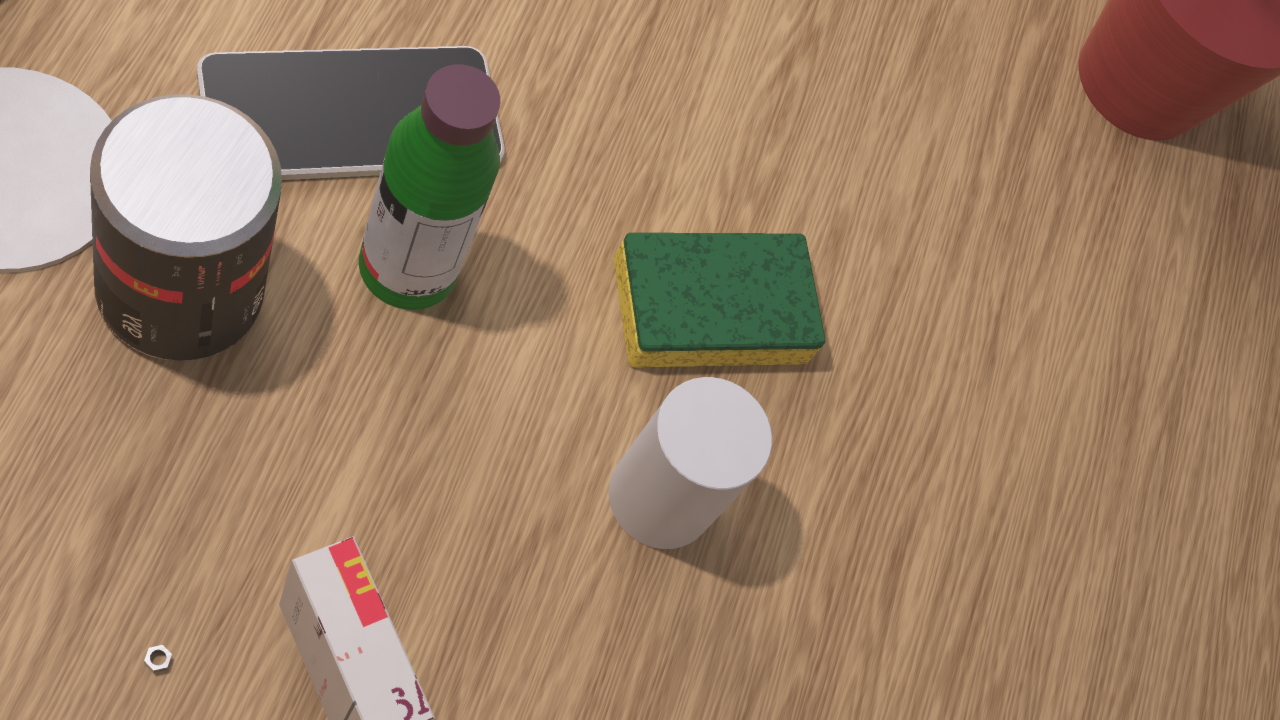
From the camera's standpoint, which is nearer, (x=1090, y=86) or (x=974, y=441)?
(x=974, y=441)

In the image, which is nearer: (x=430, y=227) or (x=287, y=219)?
(x=430, y=227)

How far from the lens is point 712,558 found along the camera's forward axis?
0.786 m

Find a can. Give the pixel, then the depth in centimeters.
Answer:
[182, 224], 66.2 centimeters

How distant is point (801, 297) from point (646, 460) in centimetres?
14.4

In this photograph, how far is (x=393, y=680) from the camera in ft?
2.158

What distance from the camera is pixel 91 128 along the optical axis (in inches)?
30.92

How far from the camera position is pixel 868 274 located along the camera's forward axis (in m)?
0.874

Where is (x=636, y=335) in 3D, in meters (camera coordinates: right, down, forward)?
(-0.002, -0.012, 0.802)

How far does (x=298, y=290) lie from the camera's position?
785 millimetres

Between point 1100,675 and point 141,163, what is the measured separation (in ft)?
1.636

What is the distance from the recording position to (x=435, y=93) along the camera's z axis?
0.672m

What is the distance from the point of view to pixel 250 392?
0.759 metres

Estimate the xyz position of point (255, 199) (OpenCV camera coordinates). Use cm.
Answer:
(-15.3, -6.4, 67.5)

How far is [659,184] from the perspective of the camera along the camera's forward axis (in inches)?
33.93

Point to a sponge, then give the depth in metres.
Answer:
(717,299), 0.813 metres

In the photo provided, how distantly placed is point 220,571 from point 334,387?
99 millimetres

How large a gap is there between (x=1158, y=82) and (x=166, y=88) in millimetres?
513

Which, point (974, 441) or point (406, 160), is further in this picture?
point (974, 441)
